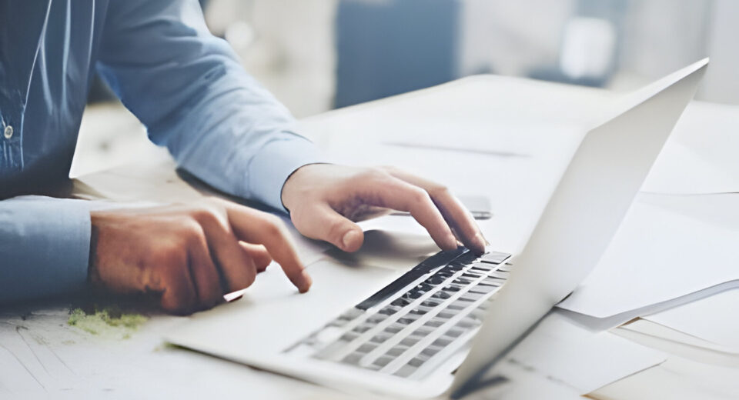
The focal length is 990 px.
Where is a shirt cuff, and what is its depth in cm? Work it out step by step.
Position in the image: (279, 166)
Edges: (252, 197), (305, 138)
Size in pixels = √((305 − 252)² + (197 − 138)²) = 79 px
Physical size ≈ 8.8 cm
Depth = focal length × physical size ÷ size in pixels = 990 × 8.8 ÷ 79 = 110.3 cm
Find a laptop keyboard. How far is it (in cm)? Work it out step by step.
Position in the image: (413, 317)
Edges: (287, 352), (510, 266)
Size in pixels = √((510 − 287)² + (352 − 266)²) = 239 px
Physical size ≈ 19.0 cm
Depth = focal length × physical size ÷ size in pixels = 990 × 19.0 ÷ 239 = 78.7 cm
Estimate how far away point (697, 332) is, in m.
0.810
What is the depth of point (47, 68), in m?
1.105
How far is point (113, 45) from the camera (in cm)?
120.9
